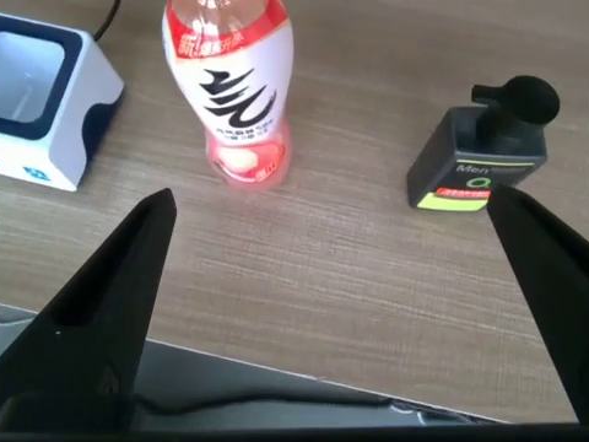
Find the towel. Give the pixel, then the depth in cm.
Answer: I'd need a view that shows the towel, and this one doesn't.
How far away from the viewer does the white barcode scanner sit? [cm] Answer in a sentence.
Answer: Relative to the camera, the white barcode scanner sits at a depth of 31.2 centimeters.
